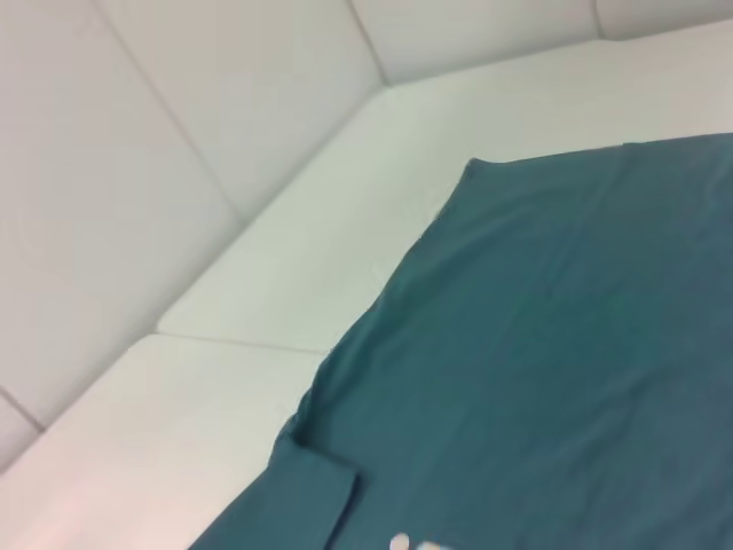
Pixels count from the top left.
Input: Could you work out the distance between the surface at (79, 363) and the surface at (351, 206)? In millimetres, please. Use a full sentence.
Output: The 3D distance between the surface at (79, 363) and the surface at (351, 206) comes to 384 millimetres.
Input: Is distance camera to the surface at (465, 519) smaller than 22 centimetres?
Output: No
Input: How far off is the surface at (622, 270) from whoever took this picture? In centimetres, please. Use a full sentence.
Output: Seen from the camera, the surface at (622, 270) lies at a depth of 55.3 centimetres.
